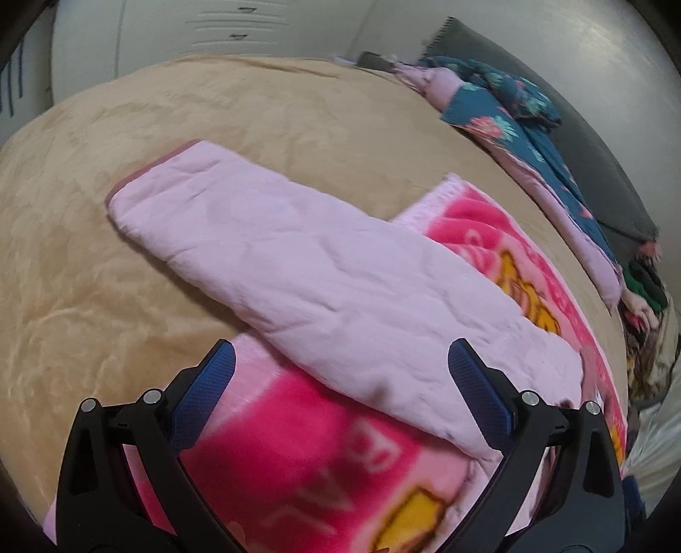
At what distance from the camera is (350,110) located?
0.530 meters

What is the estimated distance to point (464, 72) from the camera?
0.959m

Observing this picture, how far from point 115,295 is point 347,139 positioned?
42.3 centimetres

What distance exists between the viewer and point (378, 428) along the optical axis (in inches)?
6.50

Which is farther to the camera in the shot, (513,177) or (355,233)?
(513,177)

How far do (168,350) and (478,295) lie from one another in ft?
0.922

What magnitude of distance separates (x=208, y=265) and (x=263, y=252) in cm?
4.2

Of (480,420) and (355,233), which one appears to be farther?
(355,233)

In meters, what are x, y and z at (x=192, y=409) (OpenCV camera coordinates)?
(-0.050, 0.047, 0.069)

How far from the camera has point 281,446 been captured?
5.44 inches

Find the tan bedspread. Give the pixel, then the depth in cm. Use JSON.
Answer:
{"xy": [213, 106], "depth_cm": 35.4}

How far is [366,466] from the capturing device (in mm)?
147

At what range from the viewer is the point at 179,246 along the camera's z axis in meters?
0.178

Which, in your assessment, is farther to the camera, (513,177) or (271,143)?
(513,177)

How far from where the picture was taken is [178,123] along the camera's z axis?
29.9 cm

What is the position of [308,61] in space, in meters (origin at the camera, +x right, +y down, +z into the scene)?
(-0.113, -0.759, 0.721)

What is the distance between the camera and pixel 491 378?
0.078 m

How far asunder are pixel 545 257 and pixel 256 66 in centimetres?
90.5
